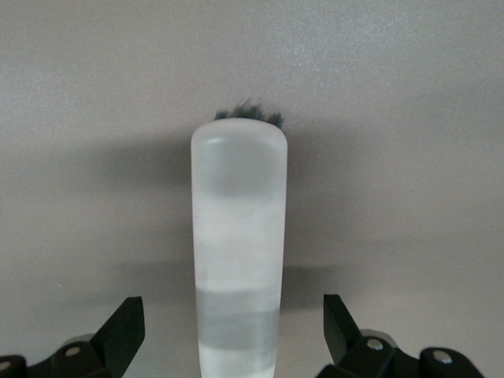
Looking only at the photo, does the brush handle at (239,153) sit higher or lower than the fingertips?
Higher.
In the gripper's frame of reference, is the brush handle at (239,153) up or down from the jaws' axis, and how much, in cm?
Up by 7.9 centimetres.
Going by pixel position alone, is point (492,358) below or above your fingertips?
Below.
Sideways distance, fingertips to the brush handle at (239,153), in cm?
Right by 0.4 centimetres.
